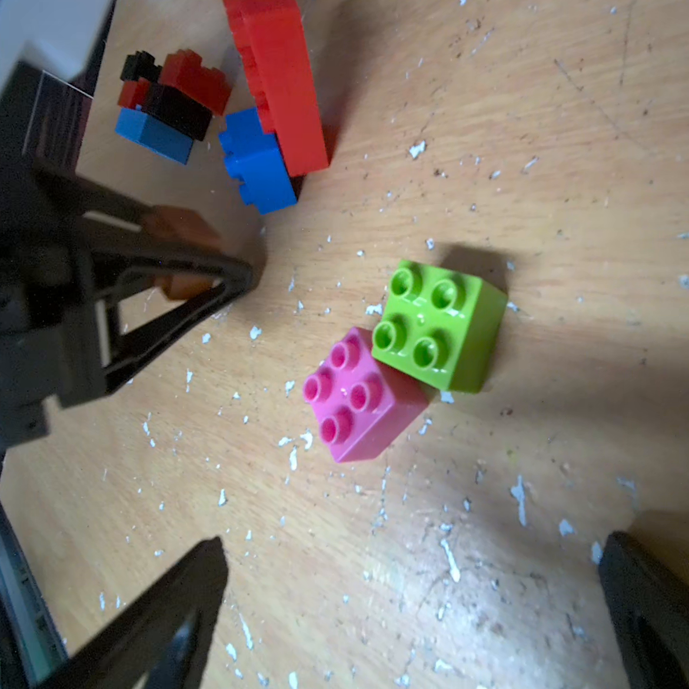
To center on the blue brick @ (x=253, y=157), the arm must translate left.
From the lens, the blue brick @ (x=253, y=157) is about 0.172 m away.
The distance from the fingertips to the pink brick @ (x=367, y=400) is 0.042 m.
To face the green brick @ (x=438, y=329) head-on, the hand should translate 0.010 m to the right and 0.038 m up.
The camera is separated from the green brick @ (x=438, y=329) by 0.114 m.
